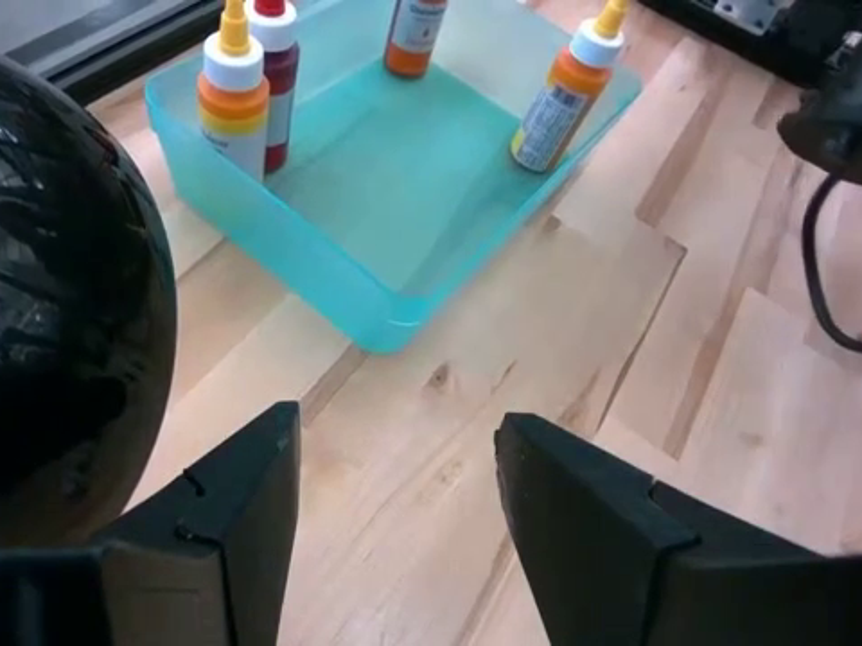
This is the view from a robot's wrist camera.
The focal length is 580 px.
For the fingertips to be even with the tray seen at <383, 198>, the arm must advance 275 mm.
